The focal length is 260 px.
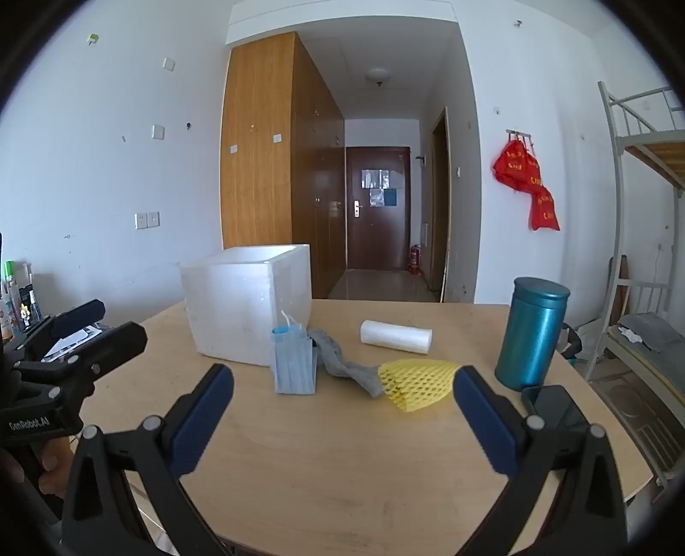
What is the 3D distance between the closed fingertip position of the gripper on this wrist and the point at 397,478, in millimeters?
156

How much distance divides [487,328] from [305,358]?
1.262 ft

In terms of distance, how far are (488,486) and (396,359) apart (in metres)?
0.251

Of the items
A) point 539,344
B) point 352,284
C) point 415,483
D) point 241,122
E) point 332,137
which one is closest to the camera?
point 415,483

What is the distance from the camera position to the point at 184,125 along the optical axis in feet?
3.928

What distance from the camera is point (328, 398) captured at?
1.021 ft

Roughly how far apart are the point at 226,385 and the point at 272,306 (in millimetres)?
261

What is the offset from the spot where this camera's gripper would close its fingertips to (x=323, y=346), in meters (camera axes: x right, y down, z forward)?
(-0.027, 0.040, 0.224)

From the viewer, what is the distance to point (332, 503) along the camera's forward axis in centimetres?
16.8

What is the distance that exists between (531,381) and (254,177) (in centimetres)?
191.4

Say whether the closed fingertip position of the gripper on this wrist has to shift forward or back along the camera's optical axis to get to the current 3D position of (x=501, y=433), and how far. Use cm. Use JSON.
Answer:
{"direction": "back", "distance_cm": 6.8}

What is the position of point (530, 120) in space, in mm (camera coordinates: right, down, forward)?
(1275, -1164, 1152)

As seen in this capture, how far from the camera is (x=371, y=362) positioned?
393 millimetres

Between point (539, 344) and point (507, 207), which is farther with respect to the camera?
point (507, 207)

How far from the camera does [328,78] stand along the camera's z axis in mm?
2199

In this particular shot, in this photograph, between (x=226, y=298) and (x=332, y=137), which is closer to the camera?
(x=226, y=298)

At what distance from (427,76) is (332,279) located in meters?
2.705

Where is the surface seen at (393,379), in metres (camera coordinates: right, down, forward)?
(0.058, 0.102, 0.288)

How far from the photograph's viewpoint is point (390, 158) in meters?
3.727

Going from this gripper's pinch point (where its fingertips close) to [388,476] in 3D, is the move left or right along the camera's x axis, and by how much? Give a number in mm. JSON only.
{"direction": "right", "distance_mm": 40}

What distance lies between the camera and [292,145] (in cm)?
162.8

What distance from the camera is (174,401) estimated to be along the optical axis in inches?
10.95

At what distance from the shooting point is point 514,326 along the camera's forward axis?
29.1cm

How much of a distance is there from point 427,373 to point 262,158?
5.993 ft

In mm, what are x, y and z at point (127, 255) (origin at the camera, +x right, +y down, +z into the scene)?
(-1082, -180, 978)

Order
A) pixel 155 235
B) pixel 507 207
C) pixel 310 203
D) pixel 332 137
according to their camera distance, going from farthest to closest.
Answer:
pixel 332 137 → pixel 310 203 → pixel 507 207 → pixel 155 235

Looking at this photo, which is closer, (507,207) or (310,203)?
(507,207)
